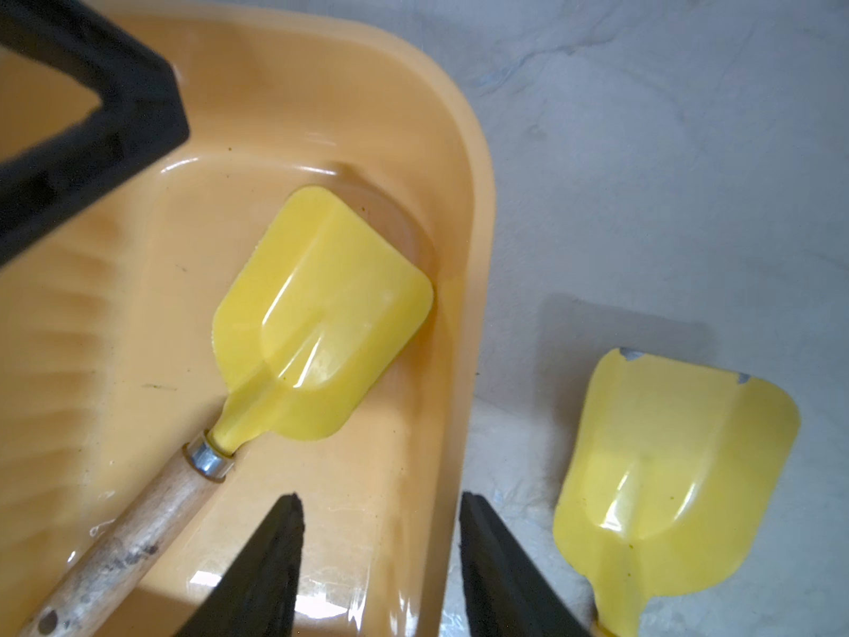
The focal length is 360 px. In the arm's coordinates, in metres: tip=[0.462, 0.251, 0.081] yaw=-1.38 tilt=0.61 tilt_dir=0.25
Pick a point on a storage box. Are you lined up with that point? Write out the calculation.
Storage box: at (13, 385)
Spot straight below the gripper: (386, 462)
Gap right in the picture ≈ -0.136 m
Gap up in the picture ≈ 0.029 m
Picture right, in the arm's axes = (cos(yaw), sin(yaw)) = (cos(-1.38), sin(-1.38)) = (0.190, -0.982)
Picture up, in the arm's axes = (-sin(yaw), cos(yaw)) = (0.982, 0.190)
Move = gap right * picture right + gap up * picture up = -0.136 * (0.190, -0.982) + 0.029 * (0.982, 0.190) = (0.003, 0.139) m
New position = tip + move = (0.462, 0.251) + (0.003, 0.139) = (0.465, 0.390) m
Length of the move = sqrt(0.003^2 + 0.139^2) = 0.139 m
Lined up (within 0.02 m)? 0.139 >= 0.02, so no
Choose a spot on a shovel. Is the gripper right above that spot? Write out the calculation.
Shovel: at (317, 313)
Spot straight below the gripper: (386, 462)
Gap right in the picture ≈ -0.027 m
Gap up in the picture ≈ 0.056 m
Picture right, in the arm's axes = (cos(yaw), sin(yaw)) = (cos(-1.38), sin(-1.38)) = (0.190, -0.982)
Picture up, in the arm's axes = (-sin(yaw), cos(yaw)) = (0.982, 0.190)
Move = gap right * picture right + gap up * picture up = -0.027 * (0.190, -0.982) + 0.056 * (0.982, 0.190) = (0.050, 0.037) m
New position = tip + move = (0.462, 0.251) + (0.050, 0.037) = (0.512, 0.288) m
Length of the move = sqrt(0.050^2 + 0.037^2) = 0.062 m
Lined up (within 0.02 m)? 0.062 >= 0.02, so no
